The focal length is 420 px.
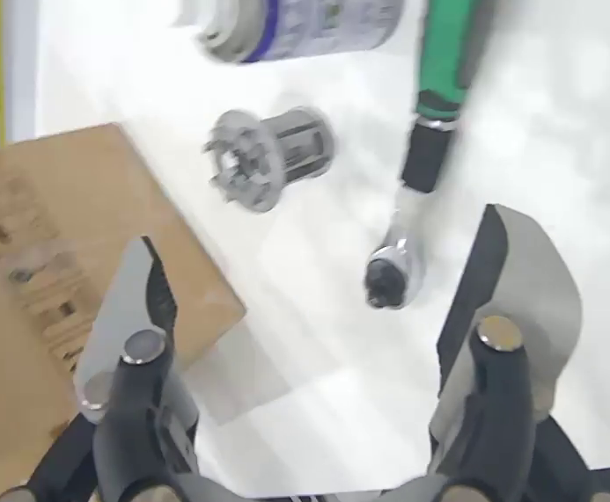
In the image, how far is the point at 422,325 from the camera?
276 mm

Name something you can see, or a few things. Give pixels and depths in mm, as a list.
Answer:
- purple-and-white spray can (300, 3): 146 mm
- small grey ribbed cylinder (269, 170): 225 mm
- green handle (454, 3): 158 mm

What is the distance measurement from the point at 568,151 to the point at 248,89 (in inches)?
8.21

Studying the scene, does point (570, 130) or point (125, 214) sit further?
point (125, 214)

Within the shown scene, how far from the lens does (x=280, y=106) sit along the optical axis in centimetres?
28.0

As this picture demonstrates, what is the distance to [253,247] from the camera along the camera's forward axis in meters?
0.37

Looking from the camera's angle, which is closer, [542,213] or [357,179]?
[542,213]

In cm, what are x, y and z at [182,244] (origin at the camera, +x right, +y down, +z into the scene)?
(-11.3, -0.2, 40.3)

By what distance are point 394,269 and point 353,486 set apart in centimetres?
27.9

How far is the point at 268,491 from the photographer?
0.59 metres

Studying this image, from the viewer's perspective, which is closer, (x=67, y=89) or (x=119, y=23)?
(x=119, y=23)

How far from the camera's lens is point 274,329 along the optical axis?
40.8cm

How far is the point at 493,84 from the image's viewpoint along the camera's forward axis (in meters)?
0.18

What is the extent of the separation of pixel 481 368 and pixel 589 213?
5.63 inches

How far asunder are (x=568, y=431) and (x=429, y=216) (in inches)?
5.51

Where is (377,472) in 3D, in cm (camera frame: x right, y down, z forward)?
(6.3, 19.4, 38.2)

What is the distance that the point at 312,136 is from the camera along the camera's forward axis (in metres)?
0.25

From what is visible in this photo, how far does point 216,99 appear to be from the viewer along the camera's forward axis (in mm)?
322
